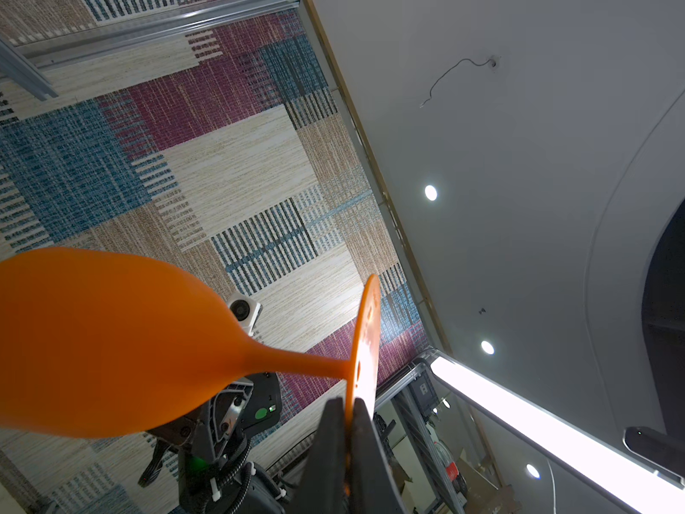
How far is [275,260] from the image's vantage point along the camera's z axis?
73.4cm

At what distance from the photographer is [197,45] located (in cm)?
64.2

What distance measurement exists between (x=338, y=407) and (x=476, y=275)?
2511 mm

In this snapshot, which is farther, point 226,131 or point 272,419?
point 226,131

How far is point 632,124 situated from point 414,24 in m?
1.26

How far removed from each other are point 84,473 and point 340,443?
2.844 ft

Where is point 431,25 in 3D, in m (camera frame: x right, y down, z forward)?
(0.520, -1.256, 1.623)

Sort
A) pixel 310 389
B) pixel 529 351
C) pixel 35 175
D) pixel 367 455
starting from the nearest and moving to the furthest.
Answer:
pixel 367 455 < pixel 35 175 < pixel 310 389 < pixel 529 351

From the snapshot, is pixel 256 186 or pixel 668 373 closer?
pixel 256 186

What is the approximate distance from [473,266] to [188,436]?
2391 millimetres

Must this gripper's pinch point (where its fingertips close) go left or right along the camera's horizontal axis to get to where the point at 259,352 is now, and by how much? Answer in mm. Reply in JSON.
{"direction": "left", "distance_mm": 34}

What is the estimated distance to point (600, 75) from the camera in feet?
3.64

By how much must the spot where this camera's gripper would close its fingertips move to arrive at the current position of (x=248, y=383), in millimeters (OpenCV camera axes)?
(-92, 66, 189)

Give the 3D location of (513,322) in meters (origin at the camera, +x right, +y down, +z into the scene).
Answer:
(1.328, 0.474, 2.233)

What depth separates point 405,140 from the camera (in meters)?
2.31

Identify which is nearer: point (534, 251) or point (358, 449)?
point (358, 449)

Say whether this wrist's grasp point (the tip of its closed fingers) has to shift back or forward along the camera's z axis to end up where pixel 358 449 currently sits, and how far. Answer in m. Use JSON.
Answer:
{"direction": "back", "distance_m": 0.022}

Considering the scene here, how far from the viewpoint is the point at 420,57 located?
5.872 ft

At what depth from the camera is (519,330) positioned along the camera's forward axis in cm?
221.4

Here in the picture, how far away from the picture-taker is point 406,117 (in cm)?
218.0

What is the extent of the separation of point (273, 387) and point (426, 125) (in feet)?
6.82

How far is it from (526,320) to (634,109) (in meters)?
1.42

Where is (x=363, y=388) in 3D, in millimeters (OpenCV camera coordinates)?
(8, 46, 108)

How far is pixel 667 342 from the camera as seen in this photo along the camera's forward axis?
1.53 meters

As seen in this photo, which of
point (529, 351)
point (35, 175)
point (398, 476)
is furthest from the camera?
point (398, 476)

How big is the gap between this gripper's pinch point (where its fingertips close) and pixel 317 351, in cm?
73.3

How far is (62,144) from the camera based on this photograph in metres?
0.57
